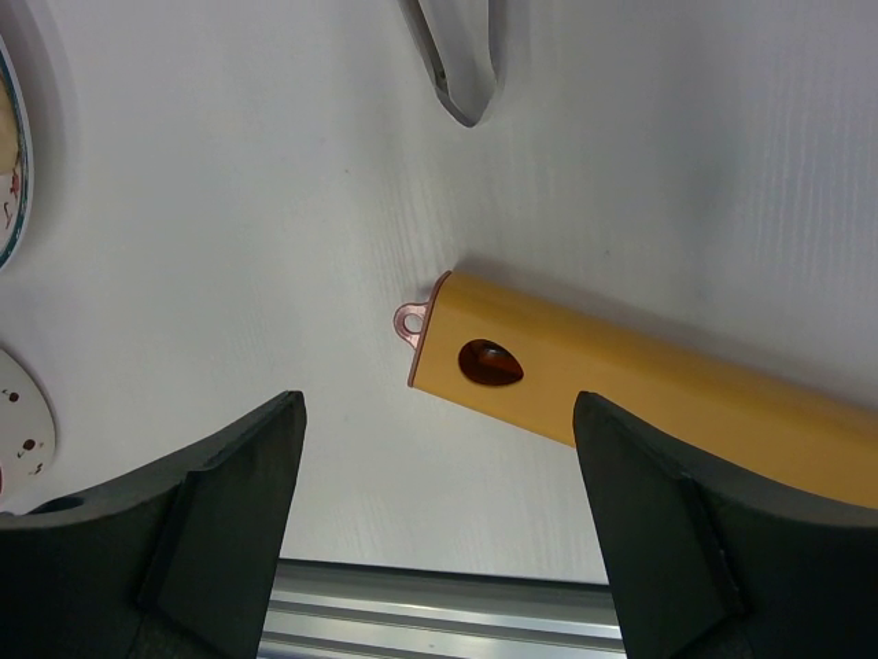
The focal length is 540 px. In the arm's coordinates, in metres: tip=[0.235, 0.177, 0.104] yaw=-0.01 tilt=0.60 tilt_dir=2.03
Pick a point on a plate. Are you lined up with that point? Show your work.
Plate: at (17, 186)
Spot straight below the gripper: (491, 329)
Gap right in the picture: about -0.238 m
Gap up in the picture: about 0.051 m
Picture right, in the arm's axes = (cos(yaw), sin(yaw)) = (cos(-0.01), sin(-0.01)) = (1.000, -0.010)
Picture up, in the arm's axes = (-sin(yaw), cos(yaw)) = (0.010, 1.000)
Move = gap right * picture right + gap up * picture up = -0.238 * (1.000, -0.010) + 0.051 * (0.010, 1.000) = (-0.237, 0.053) m
New position = tip + move = (0.235, 0.177) + (-0.237, 0.053) = (-0.002, 0.230) m
Distance to move = sqrt((-0.237)^2 + 0.053^2) = 0.243 m
Lined up (within 0.02 m)? 0.243 >= 0.02, so no
